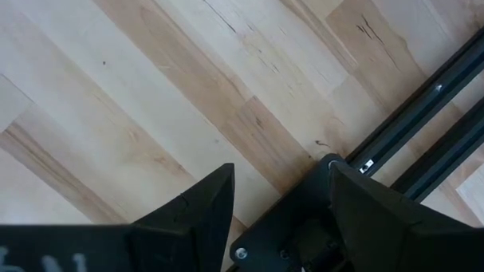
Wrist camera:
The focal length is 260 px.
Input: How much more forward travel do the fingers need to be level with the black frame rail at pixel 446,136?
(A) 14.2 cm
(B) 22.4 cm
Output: A
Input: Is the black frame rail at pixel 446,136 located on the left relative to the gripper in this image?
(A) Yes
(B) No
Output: B
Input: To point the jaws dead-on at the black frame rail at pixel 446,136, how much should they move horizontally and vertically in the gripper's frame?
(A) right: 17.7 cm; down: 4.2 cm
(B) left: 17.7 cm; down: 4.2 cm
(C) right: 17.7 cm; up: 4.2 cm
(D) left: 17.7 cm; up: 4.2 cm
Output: A
